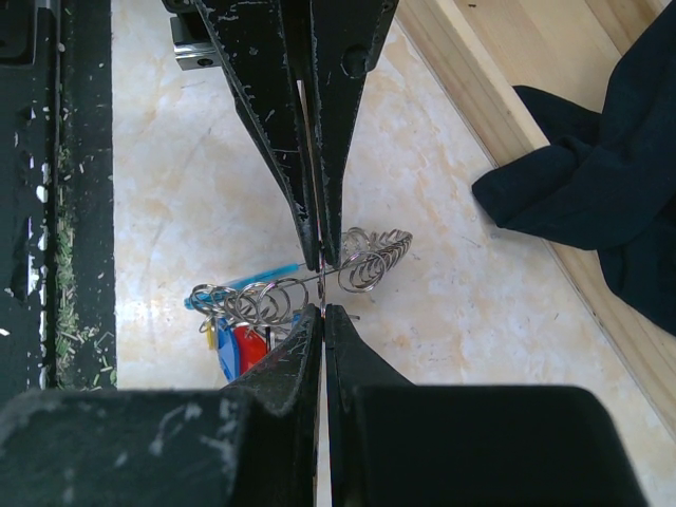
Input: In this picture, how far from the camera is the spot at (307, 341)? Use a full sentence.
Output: Seen from the camera, the spot at (307, 341) lies at a depth of 116 mm.
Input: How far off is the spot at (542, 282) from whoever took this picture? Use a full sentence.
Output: The estimated depth of the spot at (542, 282) from the camera is 373 mm.
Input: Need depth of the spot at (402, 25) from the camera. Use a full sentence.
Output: The camera sees the spot at (402, 25) at a depth of 384 mm.
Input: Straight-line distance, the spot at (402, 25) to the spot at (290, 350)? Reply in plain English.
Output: Straight-line distance, the spot at (402, 25) to the spot at (290, 350): 375 mm.
